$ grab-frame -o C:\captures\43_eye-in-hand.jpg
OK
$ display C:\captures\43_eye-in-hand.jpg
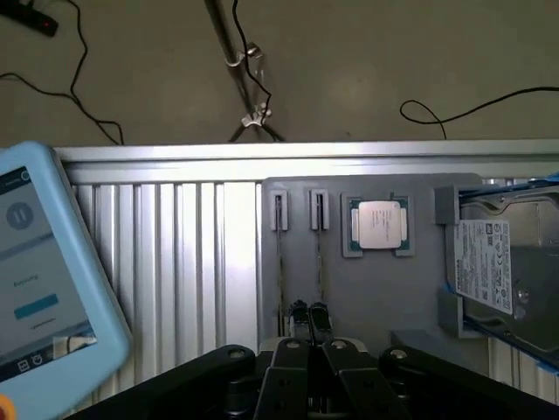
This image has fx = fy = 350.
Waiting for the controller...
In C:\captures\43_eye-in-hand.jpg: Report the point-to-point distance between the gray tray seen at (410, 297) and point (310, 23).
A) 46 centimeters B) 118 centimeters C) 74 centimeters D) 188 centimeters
B
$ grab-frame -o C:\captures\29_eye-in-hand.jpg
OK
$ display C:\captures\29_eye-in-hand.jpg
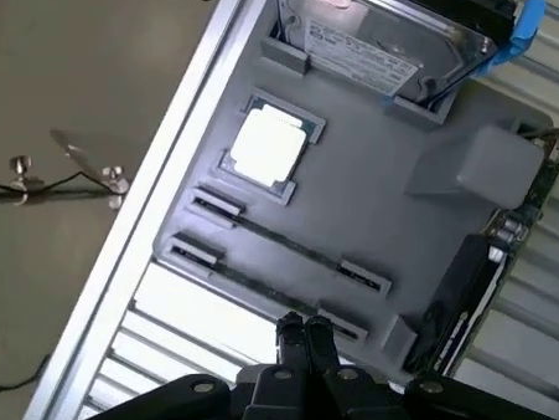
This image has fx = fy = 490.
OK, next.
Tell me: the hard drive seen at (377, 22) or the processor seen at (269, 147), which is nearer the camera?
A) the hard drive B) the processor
A
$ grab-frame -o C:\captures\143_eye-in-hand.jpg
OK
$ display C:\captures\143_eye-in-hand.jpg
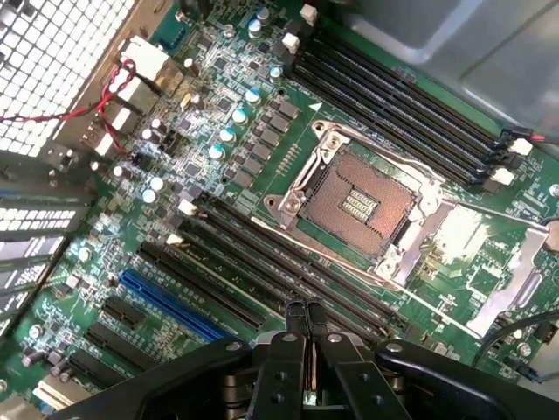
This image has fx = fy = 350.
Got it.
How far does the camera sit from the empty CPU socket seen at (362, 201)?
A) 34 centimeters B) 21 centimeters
B
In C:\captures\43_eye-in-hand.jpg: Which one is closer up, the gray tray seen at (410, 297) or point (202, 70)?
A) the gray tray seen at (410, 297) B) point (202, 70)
A
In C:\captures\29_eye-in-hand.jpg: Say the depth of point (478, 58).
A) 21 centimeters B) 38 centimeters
A
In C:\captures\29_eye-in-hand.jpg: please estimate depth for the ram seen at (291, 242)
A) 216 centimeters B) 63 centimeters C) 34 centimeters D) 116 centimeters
C
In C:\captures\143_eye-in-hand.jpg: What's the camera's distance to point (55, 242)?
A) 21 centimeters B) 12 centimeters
A
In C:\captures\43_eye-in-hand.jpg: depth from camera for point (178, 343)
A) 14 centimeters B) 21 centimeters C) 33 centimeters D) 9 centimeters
C
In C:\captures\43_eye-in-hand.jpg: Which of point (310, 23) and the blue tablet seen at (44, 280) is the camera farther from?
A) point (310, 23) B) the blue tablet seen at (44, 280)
A
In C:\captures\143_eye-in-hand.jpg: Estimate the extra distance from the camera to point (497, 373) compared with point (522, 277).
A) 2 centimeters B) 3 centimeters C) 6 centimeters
C
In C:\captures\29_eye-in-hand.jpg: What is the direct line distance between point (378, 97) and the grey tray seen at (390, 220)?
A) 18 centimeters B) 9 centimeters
B
